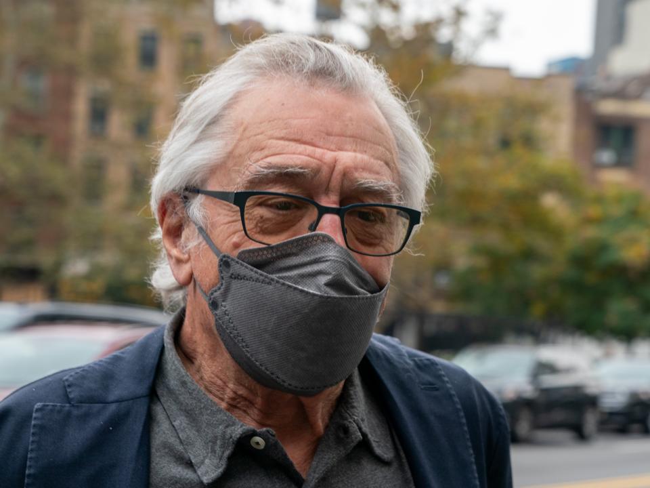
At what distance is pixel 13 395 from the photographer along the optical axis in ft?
6.23

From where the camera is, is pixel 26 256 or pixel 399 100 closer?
pixel 399 100

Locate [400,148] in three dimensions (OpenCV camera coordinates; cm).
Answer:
(18, -22, 223)

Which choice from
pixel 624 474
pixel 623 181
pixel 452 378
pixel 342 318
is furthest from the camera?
pixel 623 181

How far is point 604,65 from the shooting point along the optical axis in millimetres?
46719

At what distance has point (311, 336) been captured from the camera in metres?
1.84

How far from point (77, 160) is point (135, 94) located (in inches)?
190

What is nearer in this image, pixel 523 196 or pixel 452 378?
pixel 452 378

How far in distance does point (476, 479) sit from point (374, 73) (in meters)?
0.96

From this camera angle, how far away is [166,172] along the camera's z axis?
2174 millimetres

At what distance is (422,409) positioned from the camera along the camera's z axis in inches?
85.2

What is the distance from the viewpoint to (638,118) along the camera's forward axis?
46.0m

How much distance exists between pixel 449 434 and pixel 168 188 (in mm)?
839

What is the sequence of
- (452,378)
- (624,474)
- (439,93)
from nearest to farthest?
(452,378) < (624,474) < (439,93)

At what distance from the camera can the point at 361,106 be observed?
2131 millimetres

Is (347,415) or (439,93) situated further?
(439,93)

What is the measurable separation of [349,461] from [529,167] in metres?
21.3

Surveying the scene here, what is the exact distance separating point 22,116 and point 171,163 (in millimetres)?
36745

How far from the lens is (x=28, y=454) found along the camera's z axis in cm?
177

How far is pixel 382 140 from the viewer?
2137 millimetres

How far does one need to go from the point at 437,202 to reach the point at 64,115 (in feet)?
70.8

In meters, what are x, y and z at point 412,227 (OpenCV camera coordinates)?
(0.20, -0.04, 2.16)

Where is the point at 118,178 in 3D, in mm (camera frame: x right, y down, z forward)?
(-5869, -1860, 27266)
